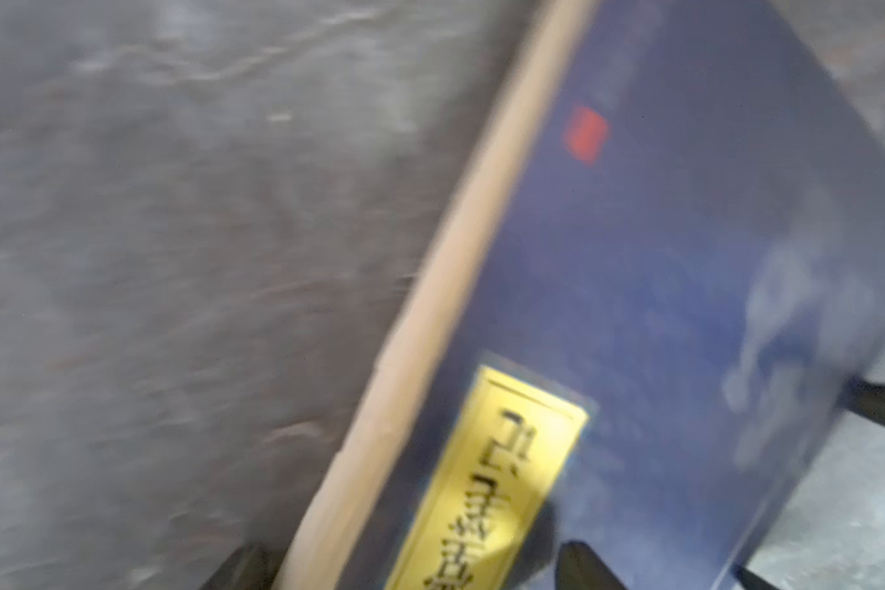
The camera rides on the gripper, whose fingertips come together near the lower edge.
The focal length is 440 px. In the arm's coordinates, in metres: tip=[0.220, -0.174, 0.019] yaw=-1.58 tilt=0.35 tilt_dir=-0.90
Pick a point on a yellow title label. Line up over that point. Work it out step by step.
Yellow title label: pixel (474, 513)
Where the gripper would land: (400, 577)
Error right in the picture ≈ 0.016 m
Error up in the picture ≈ 0.013 m
Picture right, in the arm's axes = (cos(yaw), sin(yaw)) = (cos(-1.58), sin(-1.58)) = (-0.009, -1.000)
Picture up, in the arm's axes = (-sin(yaw), cos(yaw)) = (1.000, -0.009)
Move = error right × picture right + error up × picture up = 0.016 × (-0.009, -1.000) + 0.013 × (1.000, -0.009) = (0.013, -0.016) m
New position = tip + move = (0.220, -0.174) + (0.013, -0.016) = (0.233, -0.190) m
Distance to move = √(0.013² + (-0.016)²) = 0.021 m
Already lined up (within 0.02 m)? 0.021 ≥ 0.02, so no
